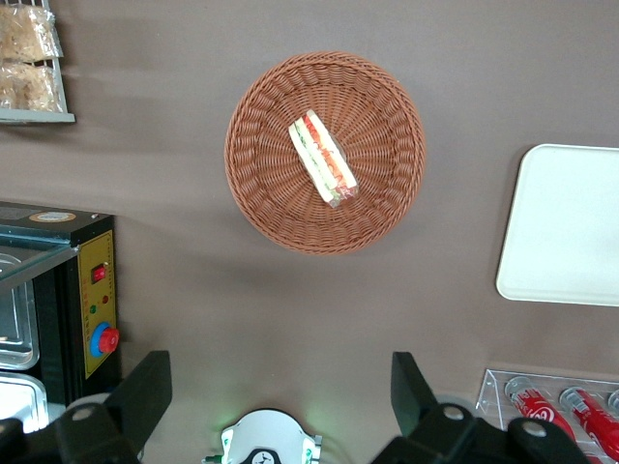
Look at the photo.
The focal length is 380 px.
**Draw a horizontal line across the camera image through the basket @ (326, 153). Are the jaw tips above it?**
No.

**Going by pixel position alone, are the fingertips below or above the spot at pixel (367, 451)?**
Above.

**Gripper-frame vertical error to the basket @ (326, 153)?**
Up by 10.7 cm.

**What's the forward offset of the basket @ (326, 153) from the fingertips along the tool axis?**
36.8 cm.

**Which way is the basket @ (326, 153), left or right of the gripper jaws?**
Right.

